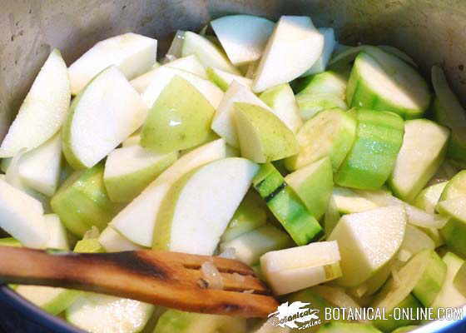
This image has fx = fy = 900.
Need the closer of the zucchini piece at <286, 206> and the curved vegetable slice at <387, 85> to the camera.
The zucchini piece.
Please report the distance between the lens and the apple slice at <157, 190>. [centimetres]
Roughly 39.4 cm.
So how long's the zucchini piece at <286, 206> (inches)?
Roughly 1.5 in.
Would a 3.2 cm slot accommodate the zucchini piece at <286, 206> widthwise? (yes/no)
Yes.
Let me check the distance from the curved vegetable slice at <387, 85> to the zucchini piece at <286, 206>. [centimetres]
Roughly 10.2 cm.
